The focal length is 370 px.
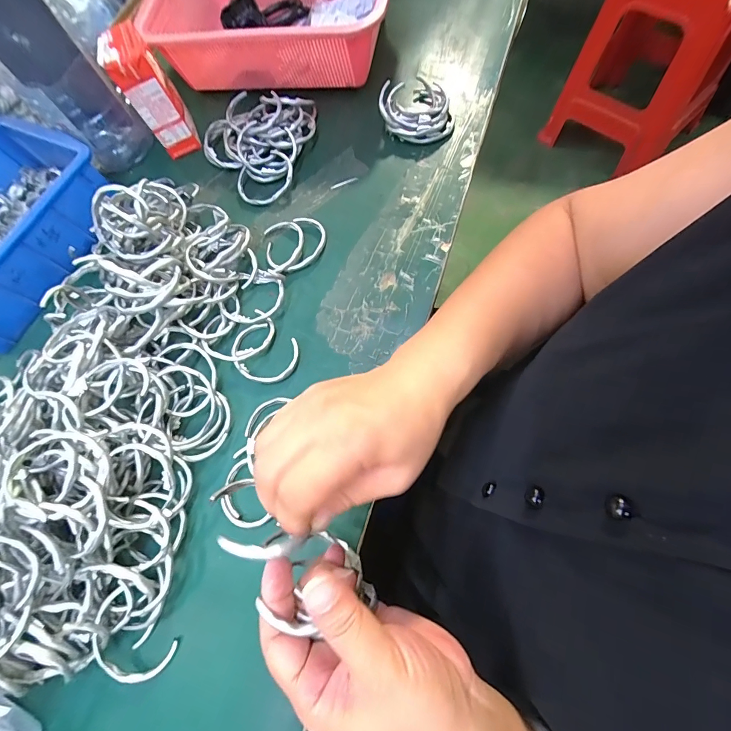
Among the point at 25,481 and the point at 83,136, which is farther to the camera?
the point at 83,136

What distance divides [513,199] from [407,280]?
1033 millimetres

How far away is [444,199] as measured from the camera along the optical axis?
15.11 inches

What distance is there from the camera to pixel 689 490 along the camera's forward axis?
0.148 m

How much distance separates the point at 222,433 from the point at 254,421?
2.8 cm

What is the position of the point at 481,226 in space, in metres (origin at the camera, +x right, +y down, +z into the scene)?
(0.361, -0.432, 1.144)

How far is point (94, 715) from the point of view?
26.5cm

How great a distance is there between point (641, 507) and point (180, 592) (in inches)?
12.59

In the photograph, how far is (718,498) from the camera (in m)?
0.141

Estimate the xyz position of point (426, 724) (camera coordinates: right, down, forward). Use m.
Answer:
(0.027, 0.156, 0.160)

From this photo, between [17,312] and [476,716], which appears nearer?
[476,716]

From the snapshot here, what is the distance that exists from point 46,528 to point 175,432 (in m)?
0.105

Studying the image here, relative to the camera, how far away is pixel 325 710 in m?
0.170

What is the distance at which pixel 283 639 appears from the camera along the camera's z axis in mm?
183

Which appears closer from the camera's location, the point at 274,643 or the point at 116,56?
the point at 274,643

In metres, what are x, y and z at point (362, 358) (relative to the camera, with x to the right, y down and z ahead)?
(-0.003, -0.006, 0.335)

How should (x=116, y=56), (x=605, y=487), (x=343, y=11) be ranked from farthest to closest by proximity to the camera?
(x=343, y=11)
(x=116, y=56)
(x=605, y=487)

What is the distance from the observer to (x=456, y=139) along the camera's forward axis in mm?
407

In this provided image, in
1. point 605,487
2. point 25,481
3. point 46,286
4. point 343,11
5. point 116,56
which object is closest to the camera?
point 605,487

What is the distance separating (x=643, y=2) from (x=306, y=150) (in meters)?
1.031

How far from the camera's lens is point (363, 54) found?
409 mm

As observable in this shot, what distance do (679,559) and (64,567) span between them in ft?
1.169

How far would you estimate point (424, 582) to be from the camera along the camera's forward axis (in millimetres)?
364
